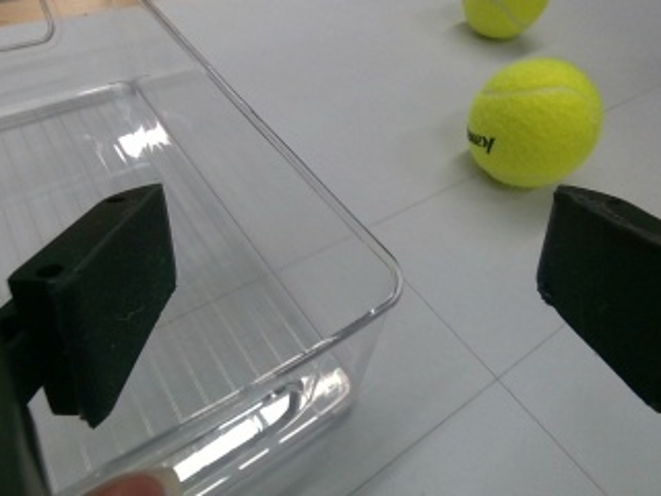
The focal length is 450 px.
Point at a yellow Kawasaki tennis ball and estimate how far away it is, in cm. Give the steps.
Position in the image: (536, 106)
Edge pixels: (491, 79), (577, 165)
Span in the image = sqrt((577 - 491)^2 + (165 - 79)^2) = 122 px
True span: about 6.1 cm
Depth = focal length * true span / span in the image = 450 * 6.1 / 122 = 22.5 cm
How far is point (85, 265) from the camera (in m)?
0.068
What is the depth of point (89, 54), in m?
0.314
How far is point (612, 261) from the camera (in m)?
0.079
